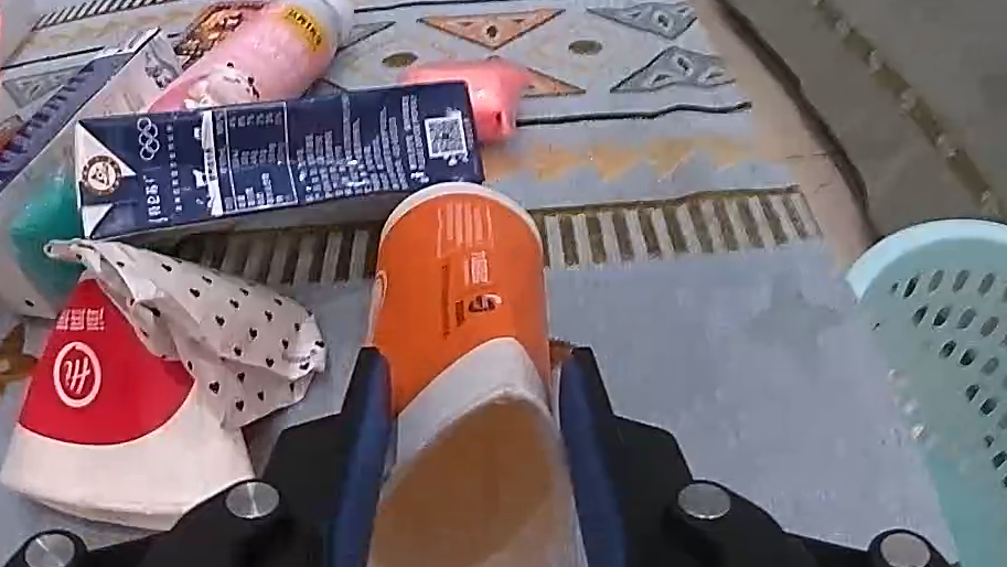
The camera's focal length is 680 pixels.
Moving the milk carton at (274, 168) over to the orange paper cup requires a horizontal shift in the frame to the right.
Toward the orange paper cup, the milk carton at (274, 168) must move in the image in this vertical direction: down.
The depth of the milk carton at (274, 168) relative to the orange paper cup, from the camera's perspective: farther.
